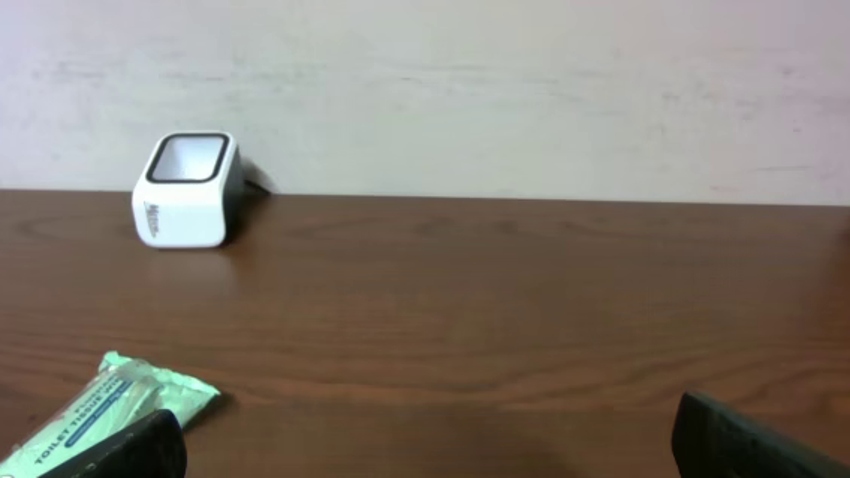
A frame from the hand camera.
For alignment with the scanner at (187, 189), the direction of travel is left.
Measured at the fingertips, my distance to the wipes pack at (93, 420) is twenty-four centimetres.
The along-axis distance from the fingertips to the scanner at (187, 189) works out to thirty-eight centimetres.
